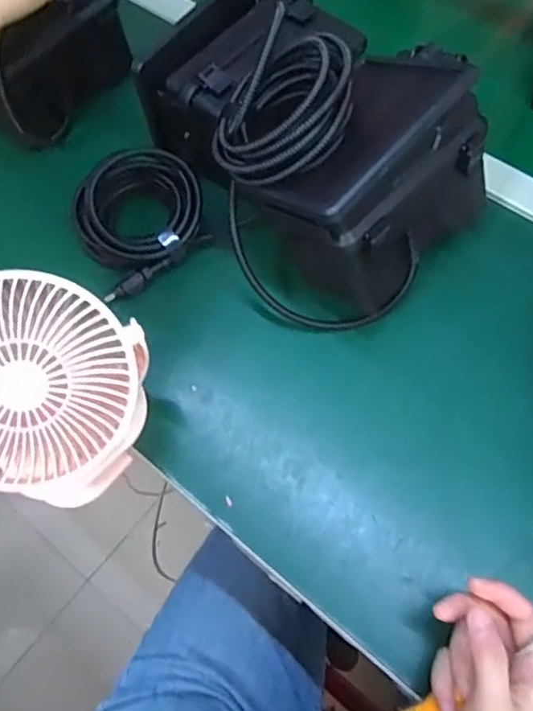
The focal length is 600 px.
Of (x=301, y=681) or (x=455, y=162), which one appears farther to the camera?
(x=301, y=681)

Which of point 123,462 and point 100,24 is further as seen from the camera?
point 100,24

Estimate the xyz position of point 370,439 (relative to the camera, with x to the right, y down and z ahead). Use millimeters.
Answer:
(86, 70, 495)

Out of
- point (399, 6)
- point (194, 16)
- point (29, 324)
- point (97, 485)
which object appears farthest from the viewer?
point (399, 6)

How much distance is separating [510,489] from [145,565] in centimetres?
82.8

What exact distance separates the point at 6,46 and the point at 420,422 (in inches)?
19.07

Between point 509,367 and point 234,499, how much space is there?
0.26 meters

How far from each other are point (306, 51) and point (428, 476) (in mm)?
345

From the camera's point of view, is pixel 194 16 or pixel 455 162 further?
pixel 194 16

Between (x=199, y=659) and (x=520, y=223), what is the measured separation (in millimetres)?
504

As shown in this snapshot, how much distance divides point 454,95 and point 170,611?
551mm

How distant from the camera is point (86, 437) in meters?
0.42

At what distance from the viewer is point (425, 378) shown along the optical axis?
1.685 ft

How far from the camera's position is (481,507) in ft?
1.52

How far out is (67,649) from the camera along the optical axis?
1082 mm

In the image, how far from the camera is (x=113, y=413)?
16.82 inches

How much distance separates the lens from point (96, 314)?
1.358 ft

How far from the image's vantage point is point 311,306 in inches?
21.30

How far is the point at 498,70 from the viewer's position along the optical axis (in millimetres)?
919

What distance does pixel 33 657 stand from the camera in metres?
1.07

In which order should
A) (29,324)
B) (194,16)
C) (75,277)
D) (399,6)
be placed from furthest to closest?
(399,6), (75,277), (194,16), (29,324)

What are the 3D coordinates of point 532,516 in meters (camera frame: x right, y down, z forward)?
(0.202, 0.123, 0.456)

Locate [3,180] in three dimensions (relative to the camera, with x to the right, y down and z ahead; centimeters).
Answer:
(-26.8, -17.9, 60.9)
